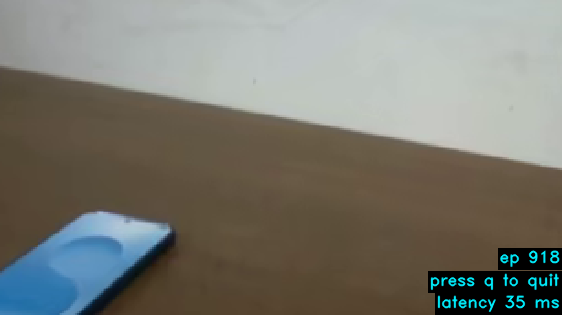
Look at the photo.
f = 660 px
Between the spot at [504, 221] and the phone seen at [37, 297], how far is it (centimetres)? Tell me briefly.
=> Estimated: 33.1 cm.
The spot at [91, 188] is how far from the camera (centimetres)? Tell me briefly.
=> It's 56.3 cm away.
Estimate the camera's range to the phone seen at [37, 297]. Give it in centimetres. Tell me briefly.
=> I'd say 41.1 cm.
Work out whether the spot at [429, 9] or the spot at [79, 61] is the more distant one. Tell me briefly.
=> The more distant is the spot at [79, 61].
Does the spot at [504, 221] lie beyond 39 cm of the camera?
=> yes
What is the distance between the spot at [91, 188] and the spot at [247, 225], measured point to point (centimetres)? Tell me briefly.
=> Just about 14.1 cm.
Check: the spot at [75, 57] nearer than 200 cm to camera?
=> yes
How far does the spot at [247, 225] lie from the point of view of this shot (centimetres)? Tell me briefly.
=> It's about 50.2 cm away.
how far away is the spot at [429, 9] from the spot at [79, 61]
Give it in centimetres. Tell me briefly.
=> Around 41.6 cm.
